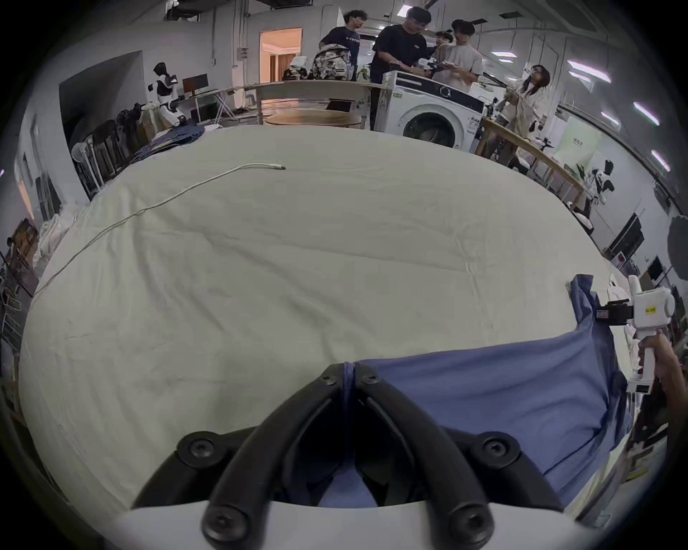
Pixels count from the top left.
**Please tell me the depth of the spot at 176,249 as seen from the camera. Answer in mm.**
197

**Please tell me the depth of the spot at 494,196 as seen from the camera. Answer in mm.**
394

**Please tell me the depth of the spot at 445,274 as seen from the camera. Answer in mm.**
223

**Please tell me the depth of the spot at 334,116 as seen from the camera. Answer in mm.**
1213

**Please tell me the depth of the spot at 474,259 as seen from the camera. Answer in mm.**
246

